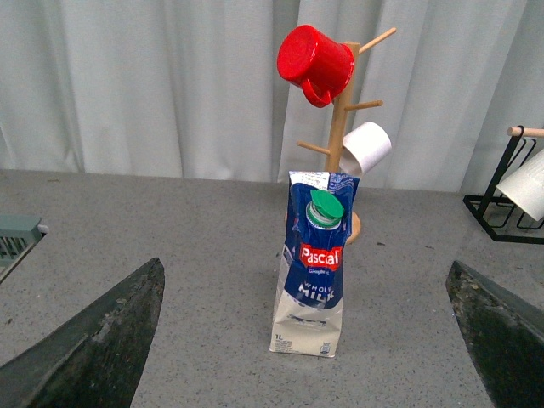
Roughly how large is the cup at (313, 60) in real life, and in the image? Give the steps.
Physical size ~ 9.2 cm
Edge pixels: (287, 37), (344, 88)
Size in pixels = sqrt((344 - 287)**2 + (88 - 37)**2) = 76 px
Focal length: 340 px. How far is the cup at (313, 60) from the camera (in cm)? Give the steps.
Distance = focal length * physical size / size in pixels = 340 * 9.2 / 76 = 41.2 cm
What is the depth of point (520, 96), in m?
0.62
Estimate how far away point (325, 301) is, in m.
0.30
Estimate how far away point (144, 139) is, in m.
0.67
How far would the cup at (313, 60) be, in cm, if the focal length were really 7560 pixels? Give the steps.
Distance = focal length * physical size / size in pixels = 7560 * 9.2 / 76 = 915.2 cm
